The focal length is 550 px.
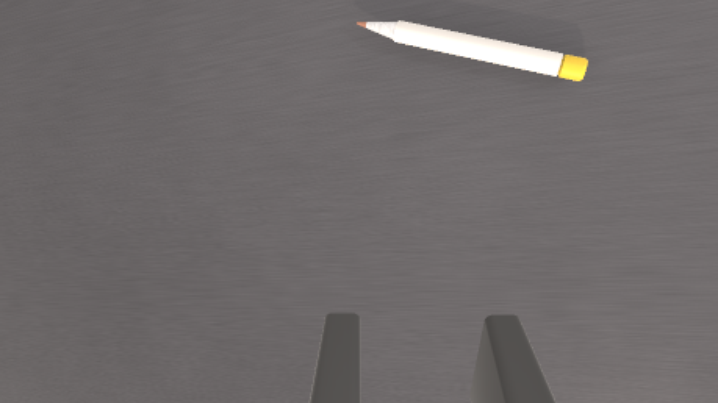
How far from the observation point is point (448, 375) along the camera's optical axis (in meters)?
0.285

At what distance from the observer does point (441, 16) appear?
23.3 centimetres

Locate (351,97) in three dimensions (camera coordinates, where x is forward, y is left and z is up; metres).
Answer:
(0.257, 0.004, 0.049)

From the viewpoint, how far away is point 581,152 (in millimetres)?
231

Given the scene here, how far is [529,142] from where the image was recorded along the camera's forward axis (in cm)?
23.7

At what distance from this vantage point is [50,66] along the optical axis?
31.1 centimetres

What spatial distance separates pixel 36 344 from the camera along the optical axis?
0.390 meters

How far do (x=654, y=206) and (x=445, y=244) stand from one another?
3.55 inches

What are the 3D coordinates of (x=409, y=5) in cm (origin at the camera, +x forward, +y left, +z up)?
(23.6, -2.2, 8.5)

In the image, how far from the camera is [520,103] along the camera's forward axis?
0.233m

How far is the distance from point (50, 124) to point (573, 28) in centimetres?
28.9

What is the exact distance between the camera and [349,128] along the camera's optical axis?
0.262 metres
